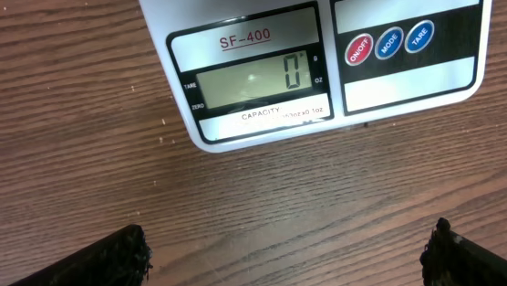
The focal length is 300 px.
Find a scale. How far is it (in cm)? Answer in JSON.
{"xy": [298, 58], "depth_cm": 13.8}
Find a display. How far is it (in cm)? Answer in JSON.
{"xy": [248, 81], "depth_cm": 14.1}
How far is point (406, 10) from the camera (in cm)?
13.2
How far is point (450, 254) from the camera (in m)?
0.087
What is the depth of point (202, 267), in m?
0.197
